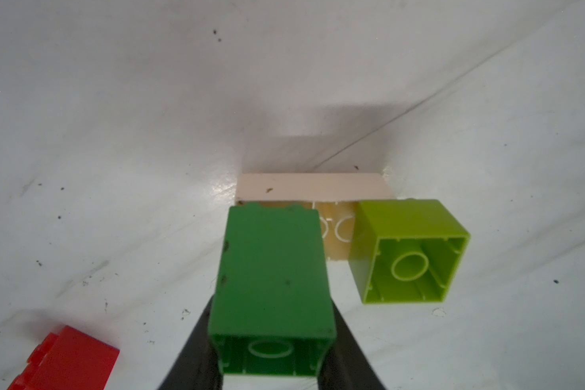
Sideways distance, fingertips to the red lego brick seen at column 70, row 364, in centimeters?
left: 11.9 centimeters

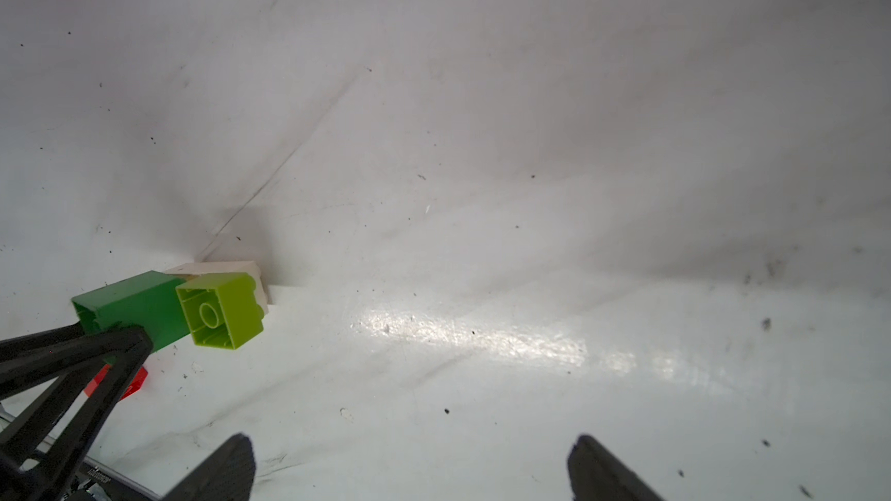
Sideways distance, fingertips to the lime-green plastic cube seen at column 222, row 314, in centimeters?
left: 9.0 centimeters

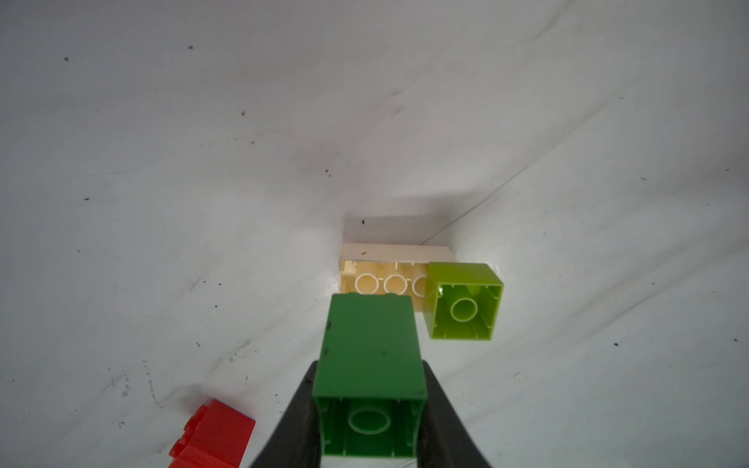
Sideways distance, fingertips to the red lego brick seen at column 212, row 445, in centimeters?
left: 11.1 centimeters

